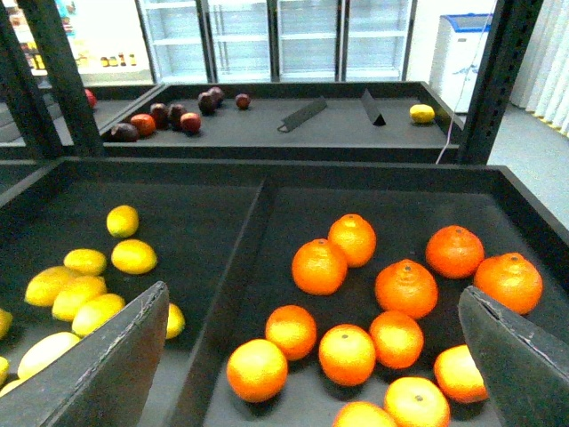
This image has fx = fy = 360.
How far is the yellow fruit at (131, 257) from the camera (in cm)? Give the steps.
Physical size ≈ 8.3 cm
Edge pixels: (111, 257), (156, 257)
Apparent size = 156 − 111 = 45 px
Distance from the camera = focal length × physical size / apparent size = 360 × 8.3 / 45 = 66.4 cm
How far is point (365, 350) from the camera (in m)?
0.465
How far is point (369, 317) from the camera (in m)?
0.586
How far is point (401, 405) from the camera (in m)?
0.404
